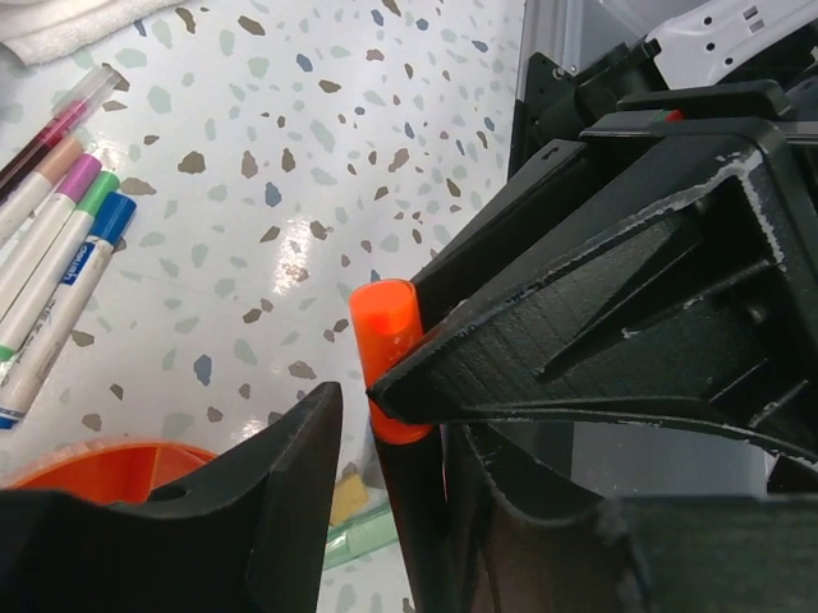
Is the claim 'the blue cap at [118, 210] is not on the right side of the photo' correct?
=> yes
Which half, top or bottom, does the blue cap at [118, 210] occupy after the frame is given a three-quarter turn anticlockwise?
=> top
